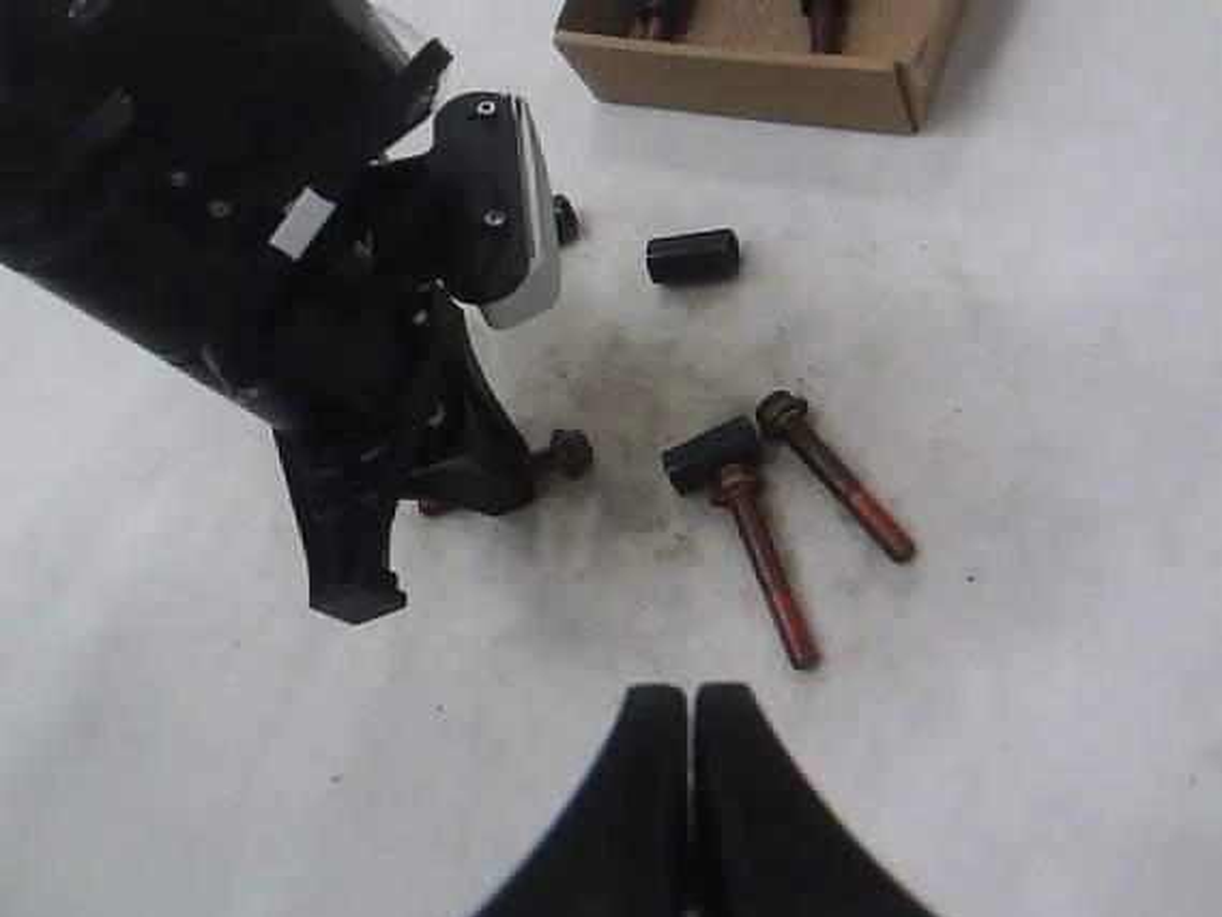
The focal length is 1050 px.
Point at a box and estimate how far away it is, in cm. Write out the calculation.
Pixel: (742, 84)
Opposite edges: (572, 67), (941, 67)
Apparent size = 941 - 572 = 369 px
True size ≈ 15.5 cm
Distance = focal length * true size / apparent size = 1050 * 15.5 / 369 = 44.1 cm
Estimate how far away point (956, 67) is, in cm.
41.1
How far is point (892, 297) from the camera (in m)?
0.385
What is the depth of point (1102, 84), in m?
0.386
